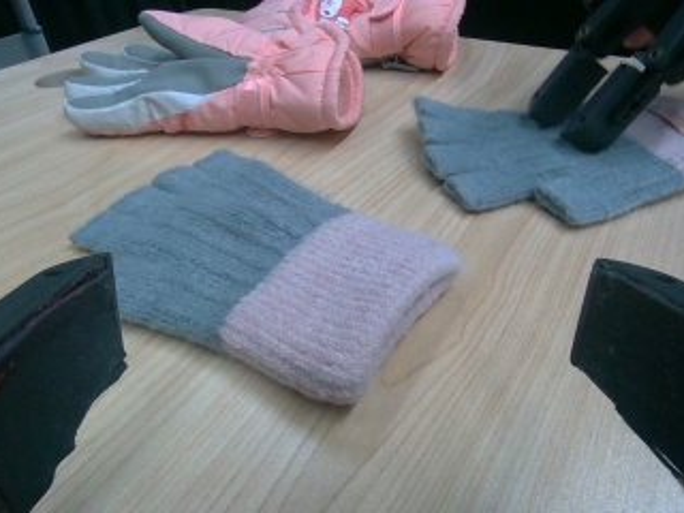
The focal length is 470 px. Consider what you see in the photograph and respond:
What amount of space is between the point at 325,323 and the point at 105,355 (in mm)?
77

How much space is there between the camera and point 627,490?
0.415ft

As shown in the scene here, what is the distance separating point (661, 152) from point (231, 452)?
0.248m

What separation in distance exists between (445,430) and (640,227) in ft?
0.461

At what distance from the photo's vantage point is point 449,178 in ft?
0.762

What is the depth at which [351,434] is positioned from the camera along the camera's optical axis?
0.137m

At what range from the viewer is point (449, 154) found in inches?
9.67

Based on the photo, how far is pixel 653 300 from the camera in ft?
0.244

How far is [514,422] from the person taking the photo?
141 millimetres

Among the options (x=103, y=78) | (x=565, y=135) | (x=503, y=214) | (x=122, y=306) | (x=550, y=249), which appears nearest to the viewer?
(x=122, y=306)

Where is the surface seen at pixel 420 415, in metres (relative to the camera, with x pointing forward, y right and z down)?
(0.142, 0.023, 0.048)

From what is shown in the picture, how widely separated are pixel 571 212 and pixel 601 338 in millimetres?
141

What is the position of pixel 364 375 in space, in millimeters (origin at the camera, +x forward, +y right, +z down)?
(139, 6, 35)

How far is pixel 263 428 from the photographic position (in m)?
0.138

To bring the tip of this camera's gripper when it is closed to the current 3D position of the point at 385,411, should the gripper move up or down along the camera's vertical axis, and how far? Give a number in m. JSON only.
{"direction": "down", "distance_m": 0.040}

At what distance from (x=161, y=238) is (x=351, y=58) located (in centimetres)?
16.0

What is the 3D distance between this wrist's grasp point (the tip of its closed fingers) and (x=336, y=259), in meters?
0.055

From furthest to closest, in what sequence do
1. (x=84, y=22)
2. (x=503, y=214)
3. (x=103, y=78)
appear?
(x=84, y=22)
(x=103, y=78)
(x=503, y=214)

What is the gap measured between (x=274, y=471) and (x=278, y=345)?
0.123 ft

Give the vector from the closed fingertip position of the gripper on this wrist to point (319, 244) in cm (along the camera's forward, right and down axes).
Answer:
(6.2, -0.9, -1.2)

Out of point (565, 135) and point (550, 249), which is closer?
point (550, 249)

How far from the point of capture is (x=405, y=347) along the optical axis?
16.2 cm

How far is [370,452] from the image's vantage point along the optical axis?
133 millimetres

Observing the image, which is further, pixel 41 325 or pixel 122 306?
pixel 122 306

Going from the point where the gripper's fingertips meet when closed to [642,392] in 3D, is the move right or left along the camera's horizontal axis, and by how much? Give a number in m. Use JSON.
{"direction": "right", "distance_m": 0.047}

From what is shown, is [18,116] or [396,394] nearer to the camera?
[396,394]

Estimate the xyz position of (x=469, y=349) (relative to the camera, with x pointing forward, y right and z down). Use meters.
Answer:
(0.162, 0.043, 0.032)
